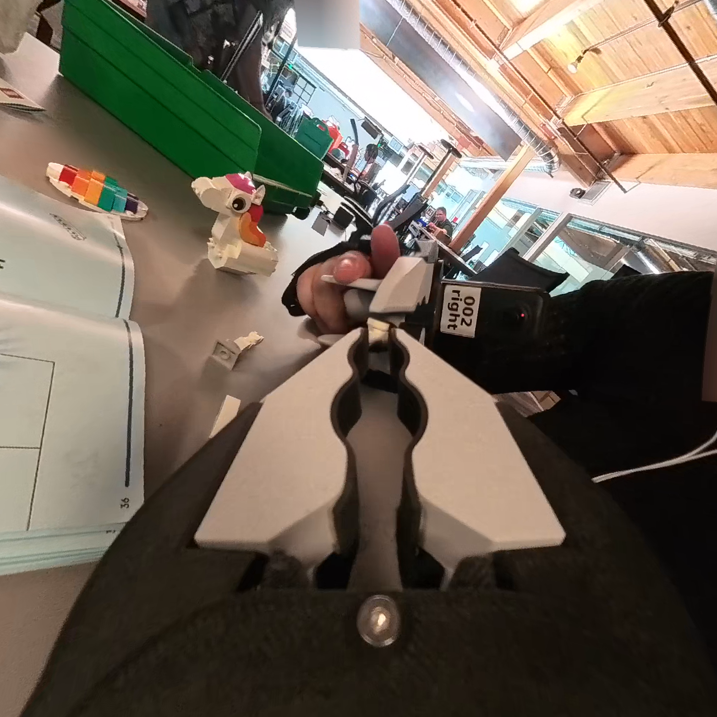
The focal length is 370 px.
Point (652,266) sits 4564 millimeters from the camera.
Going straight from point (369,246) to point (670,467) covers 242 millimeters.
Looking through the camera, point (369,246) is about 223 millimeters away.
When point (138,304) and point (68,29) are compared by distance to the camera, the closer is point (138,304).
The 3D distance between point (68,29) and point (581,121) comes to 5776 millimeters.
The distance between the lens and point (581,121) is 4547 millimeters.
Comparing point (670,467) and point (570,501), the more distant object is point (670,467).
